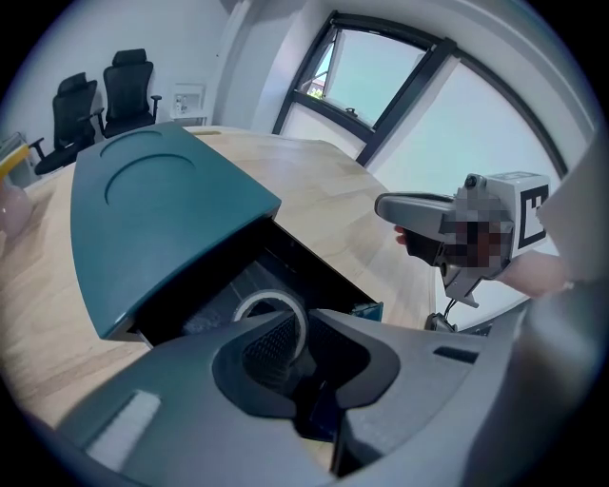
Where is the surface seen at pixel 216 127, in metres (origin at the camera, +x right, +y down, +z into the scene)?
(-0.254, -0.330, 0.314)

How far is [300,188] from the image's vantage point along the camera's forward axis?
0.284m

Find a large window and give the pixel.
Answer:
(382, 82)

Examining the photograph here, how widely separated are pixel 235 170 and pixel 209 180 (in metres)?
0.029

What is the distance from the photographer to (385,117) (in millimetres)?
674

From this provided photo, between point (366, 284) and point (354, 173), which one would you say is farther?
point (354, 173)

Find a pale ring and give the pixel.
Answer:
[272, 294]

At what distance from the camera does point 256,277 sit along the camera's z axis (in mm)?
146

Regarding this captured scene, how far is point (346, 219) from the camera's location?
29.1 cm

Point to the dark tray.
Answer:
[215,284]

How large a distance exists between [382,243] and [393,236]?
0.085 meters

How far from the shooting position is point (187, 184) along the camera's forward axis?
0.092 meters

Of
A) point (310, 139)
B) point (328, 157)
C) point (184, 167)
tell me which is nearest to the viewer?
point (184, 167)

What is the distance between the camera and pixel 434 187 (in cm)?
73.0

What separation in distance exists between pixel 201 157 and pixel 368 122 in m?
1.436

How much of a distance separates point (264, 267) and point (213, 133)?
391 millimetres

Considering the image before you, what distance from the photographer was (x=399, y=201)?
0.384ft

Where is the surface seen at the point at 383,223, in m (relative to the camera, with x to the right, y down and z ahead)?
(0.224, -0.051, 0.371)

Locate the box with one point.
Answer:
(151,220)

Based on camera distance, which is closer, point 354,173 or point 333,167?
point 333,167

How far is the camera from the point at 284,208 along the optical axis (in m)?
0.229
